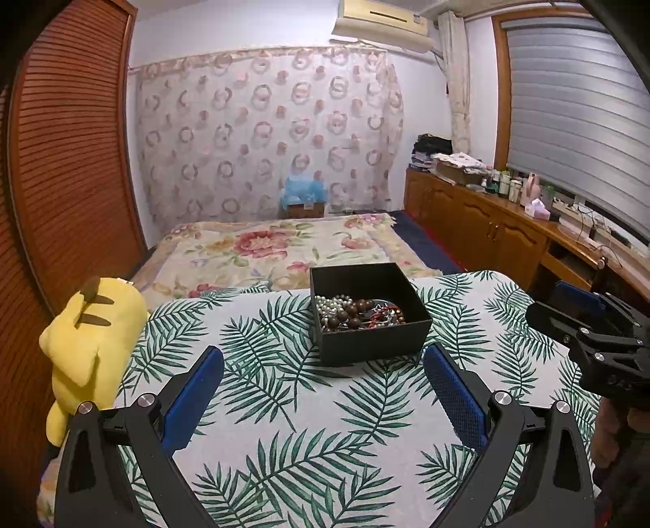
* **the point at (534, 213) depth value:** 1.0 m
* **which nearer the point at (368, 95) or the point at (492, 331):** the point at (492, 331)
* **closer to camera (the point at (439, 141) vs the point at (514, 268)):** the point at (514, 268)
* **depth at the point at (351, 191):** 2.1 m
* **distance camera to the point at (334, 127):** 1.8 m
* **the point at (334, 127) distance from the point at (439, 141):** 0.9 m
